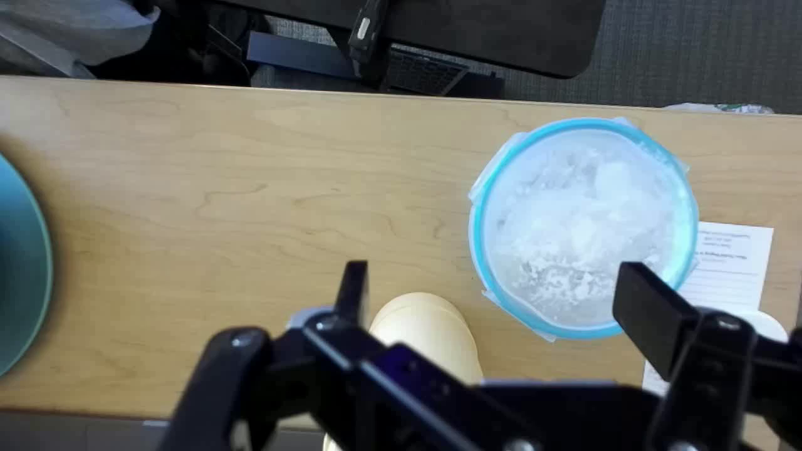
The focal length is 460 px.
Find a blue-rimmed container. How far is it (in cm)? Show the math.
Pixel: (582, 219)
Opposite edges: (468, 234), (696, 223)
Apparent size = sqrt((696 - 468)**2 + (234 - 223)**2) = 228 px
True size ~ 16.4 cm
Distance = focal length * true size / apparent size = 460 * 16.4 / 228 = 33.1 cm
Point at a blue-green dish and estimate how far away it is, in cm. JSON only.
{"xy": [21, 269], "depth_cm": 42.1}
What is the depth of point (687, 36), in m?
1.198
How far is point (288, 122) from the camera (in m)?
0.414
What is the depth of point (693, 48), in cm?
120.2
